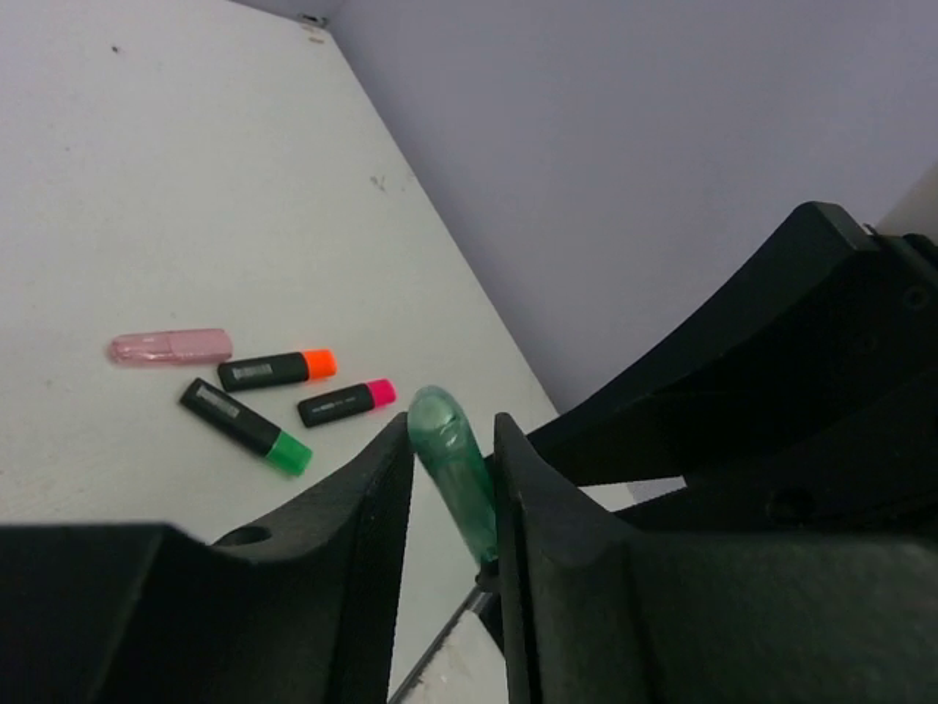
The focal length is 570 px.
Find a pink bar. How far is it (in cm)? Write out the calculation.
Position in the image: (173, 345)
Edges: (109, 350), (230, 345)
Span in pixels = sqrt((230 - 109)^2 + (350 - 345)^2) = 121 px
Real span: about 8.3 cm
Depth = focal length * real span / span in pixels = 570 * 8.3 / 121 = 39.1 cm
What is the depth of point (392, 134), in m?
0.86
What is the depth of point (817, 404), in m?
0.15
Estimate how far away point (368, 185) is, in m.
0.72
